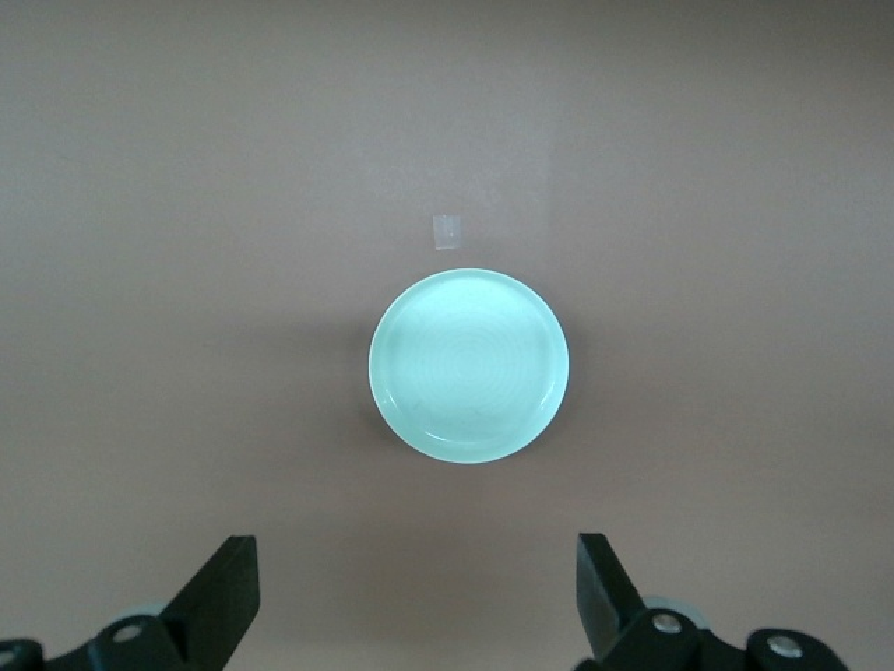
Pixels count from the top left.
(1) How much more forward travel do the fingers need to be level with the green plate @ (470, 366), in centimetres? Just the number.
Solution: 35.5
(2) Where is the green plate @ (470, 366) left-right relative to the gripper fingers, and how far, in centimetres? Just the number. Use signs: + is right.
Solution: +2.7
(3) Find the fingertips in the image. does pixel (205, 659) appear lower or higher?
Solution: lower
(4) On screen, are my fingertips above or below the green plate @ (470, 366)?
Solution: below
